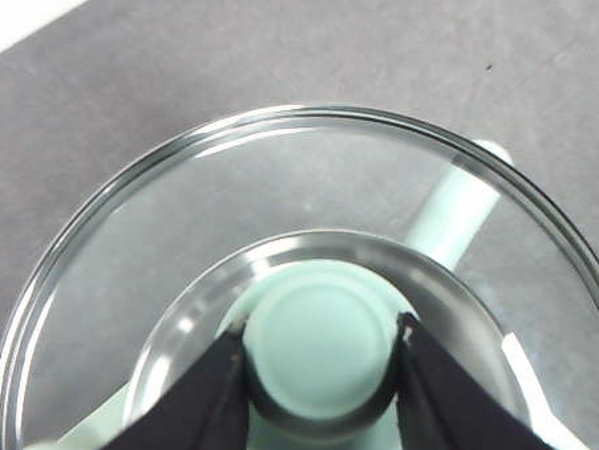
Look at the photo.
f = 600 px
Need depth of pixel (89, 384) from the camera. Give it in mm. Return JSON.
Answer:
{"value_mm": 391}
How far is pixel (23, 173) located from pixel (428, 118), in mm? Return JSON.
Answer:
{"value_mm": 306}
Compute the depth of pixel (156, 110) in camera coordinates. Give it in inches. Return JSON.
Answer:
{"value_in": 18.6}
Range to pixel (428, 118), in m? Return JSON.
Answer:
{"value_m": 0.459}
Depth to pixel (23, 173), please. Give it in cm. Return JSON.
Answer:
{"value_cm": 45.4}
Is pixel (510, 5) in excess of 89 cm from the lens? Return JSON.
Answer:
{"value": false}
